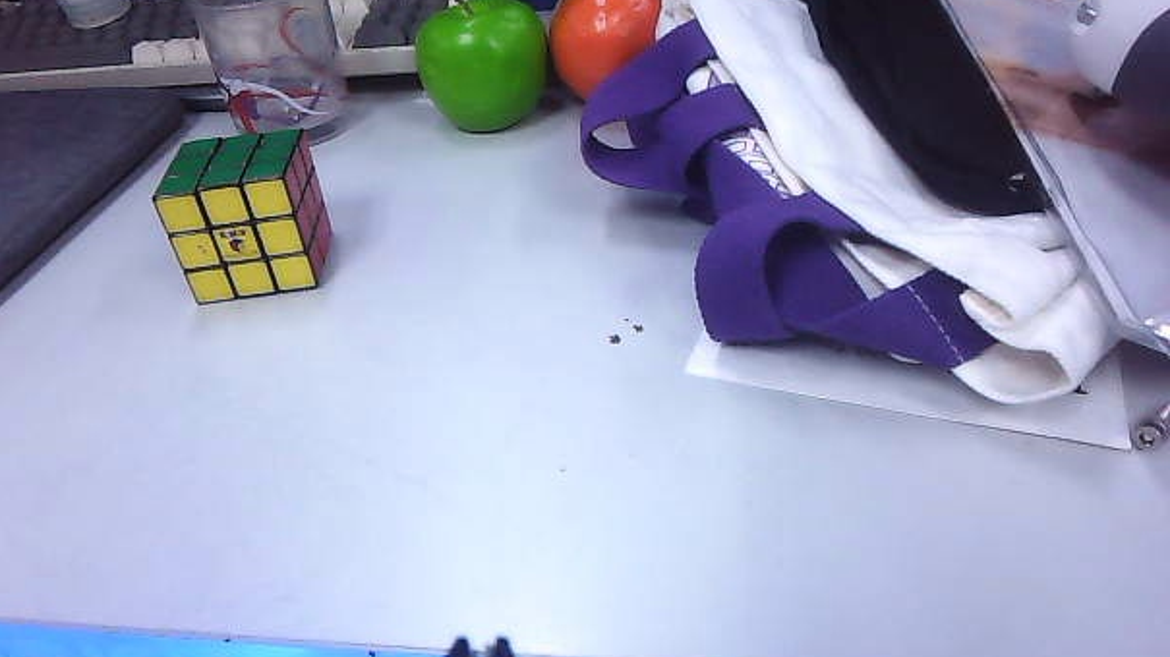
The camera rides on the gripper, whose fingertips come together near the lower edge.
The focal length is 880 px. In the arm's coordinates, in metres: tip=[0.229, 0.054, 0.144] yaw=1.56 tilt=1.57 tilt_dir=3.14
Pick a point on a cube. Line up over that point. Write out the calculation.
Cube: pixel (242, 215)
Where the gripper would land: below the image
Error right in the image ≈ -0.146 m
Error up in the image ≈ 0.284 m
Image right, in the arm's axes = (cos(yaw), sin(yaw)) = (cos(1.56), sin(1.56)) = (0.011, 1.000)
Image up, in the arm's axes = (-sin(yaw), cos(yaw)) = (-1.000, 0.011)
Move = error right * image right + error up * image up = -0.146 * (0.011, 1.000) + 0.284 * (-1.000, 0.011) = (-0.286, -0.143) m
New position = tip + move = (0.229, 0.054) + (-0.286, -0.143) = (-0.057, -0.089) m
Length of the move = sqrt((-0.286)^2 + (-0.143)^2) = 0.320 m
Lined up before moving (within 0.02 m)? 0.320 >= 0.02, so no
